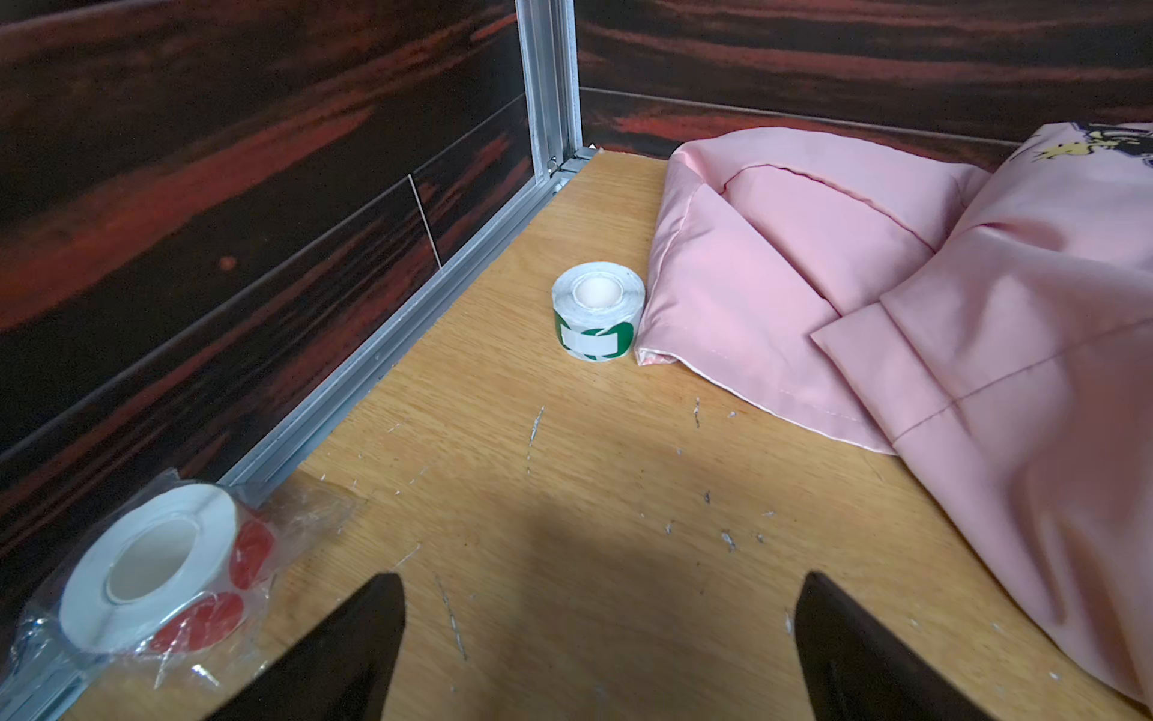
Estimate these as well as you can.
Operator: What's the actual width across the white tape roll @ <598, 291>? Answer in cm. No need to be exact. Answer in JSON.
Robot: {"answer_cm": 5}
